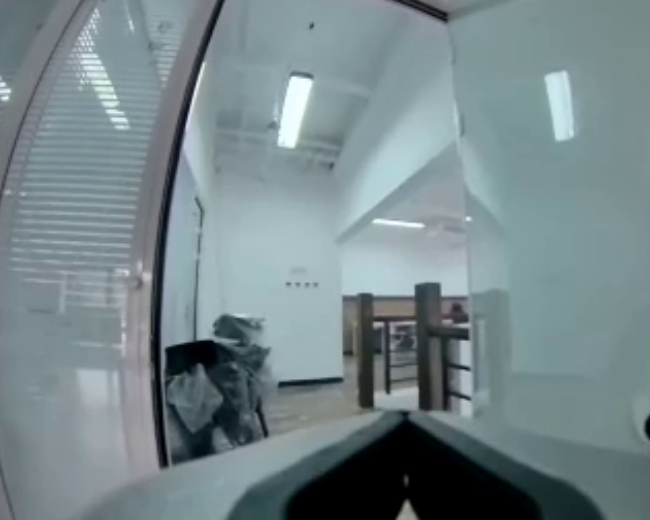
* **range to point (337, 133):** 3.80 metres.
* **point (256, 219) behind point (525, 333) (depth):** 3.47 metres.
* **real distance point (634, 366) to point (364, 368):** 2.77 metres.
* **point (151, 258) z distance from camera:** 0.64 metres.
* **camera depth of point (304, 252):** 4.23 metres.
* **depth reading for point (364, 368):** 3.01 metres.
